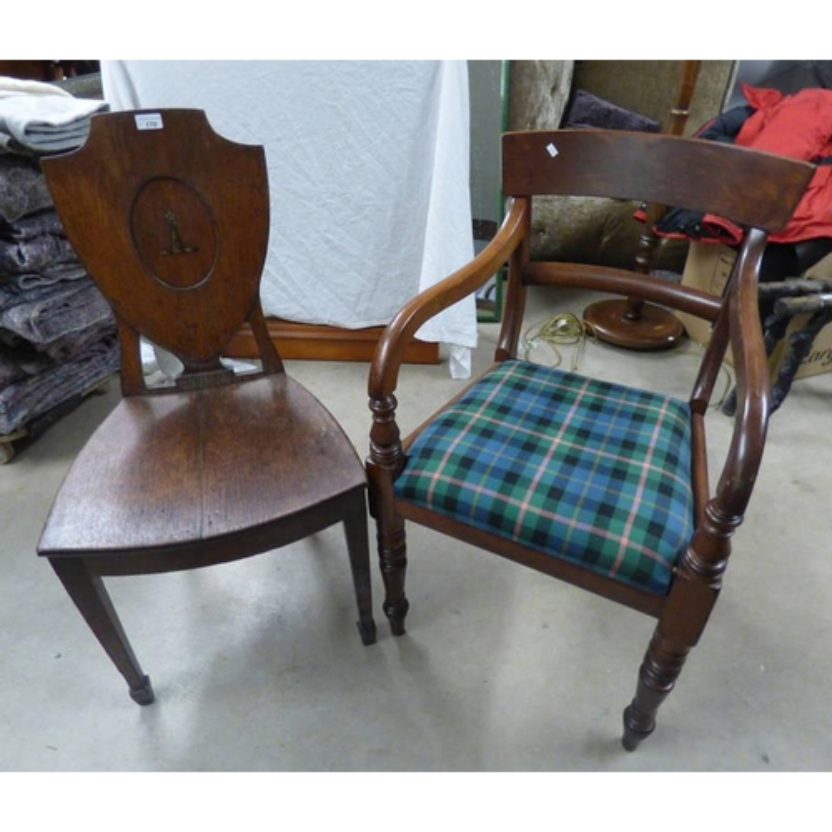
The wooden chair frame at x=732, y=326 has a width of 53 centimetres.
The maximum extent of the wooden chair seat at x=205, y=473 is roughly 42 centimetres.
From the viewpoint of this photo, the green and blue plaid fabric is 100 centimetres away.
